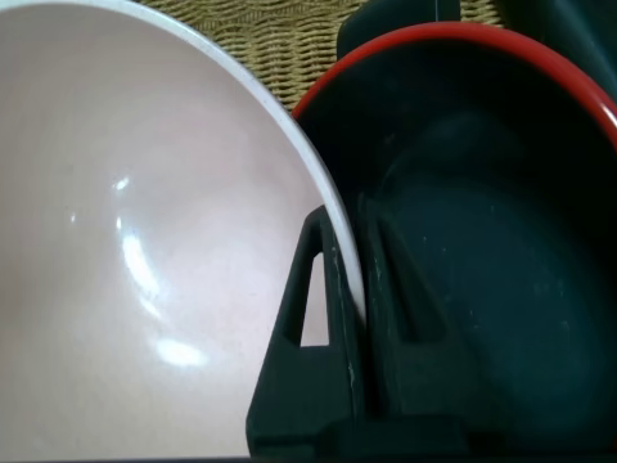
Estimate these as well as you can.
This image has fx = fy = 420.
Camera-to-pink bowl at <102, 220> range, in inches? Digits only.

6.0

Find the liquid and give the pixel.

Liquid not found.

